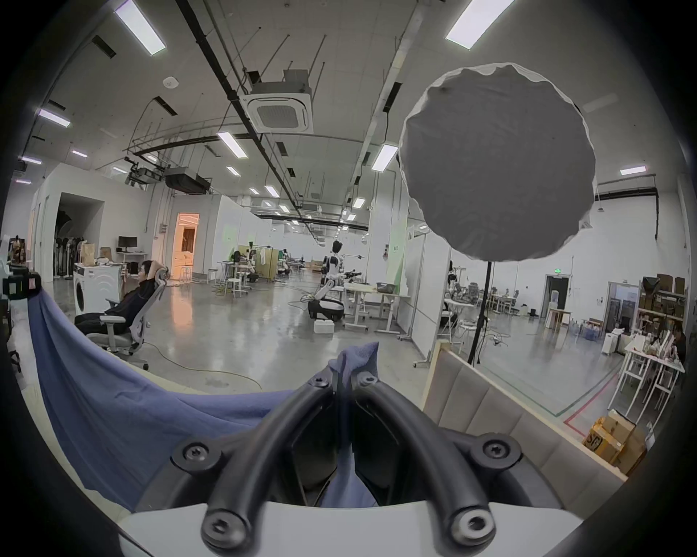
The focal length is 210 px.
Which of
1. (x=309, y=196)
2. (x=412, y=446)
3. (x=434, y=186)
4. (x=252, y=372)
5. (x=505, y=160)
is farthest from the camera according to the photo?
(x=309, y=196)

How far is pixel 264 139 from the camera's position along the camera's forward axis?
419.9 cm

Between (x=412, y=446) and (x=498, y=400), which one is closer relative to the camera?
(x=412, y=446)

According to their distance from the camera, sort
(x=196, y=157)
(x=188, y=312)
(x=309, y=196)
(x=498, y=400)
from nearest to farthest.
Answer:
(x=498, y=400) < (x=188, y=312) < (x=196, y=157) < (x=309, y=196)

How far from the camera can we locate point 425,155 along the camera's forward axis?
2.103ft

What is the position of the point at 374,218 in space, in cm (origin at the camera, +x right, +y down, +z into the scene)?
(72.7, -170.3, 559.5)

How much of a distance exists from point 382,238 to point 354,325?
9.625 ft

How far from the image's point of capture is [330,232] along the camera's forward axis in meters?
6.822

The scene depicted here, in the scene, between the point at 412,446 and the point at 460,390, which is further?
the point at 460,390

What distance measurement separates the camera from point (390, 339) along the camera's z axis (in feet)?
10.581

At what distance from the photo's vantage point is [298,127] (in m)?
2.637

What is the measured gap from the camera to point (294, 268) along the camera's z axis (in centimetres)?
679.0

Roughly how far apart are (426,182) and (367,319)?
374.0 centimetres

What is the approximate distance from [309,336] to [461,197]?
2794 mm

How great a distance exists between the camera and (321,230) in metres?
6.801

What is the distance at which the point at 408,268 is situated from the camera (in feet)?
12.157

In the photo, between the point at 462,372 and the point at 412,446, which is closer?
the point at 412,446

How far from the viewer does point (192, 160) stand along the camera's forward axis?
182.97 inches

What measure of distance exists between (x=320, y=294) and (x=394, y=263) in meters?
1.526

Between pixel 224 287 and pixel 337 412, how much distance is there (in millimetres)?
6156

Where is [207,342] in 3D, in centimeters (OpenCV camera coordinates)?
(-177.2, 80.1, 212.4)

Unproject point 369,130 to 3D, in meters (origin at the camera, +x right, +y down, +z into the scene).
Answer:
(0.443, -3.216, 3.697)

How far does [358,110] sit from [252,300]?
5.173 meters
